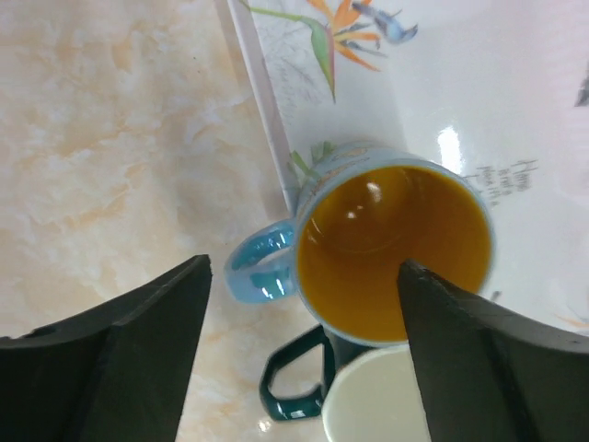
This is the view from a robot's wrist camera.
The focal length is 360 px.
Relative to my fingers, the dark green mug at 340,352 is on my right.
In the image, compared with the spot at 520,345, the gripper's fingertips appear higher.
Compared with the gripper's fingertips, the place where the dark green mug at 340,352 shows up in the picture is lower.
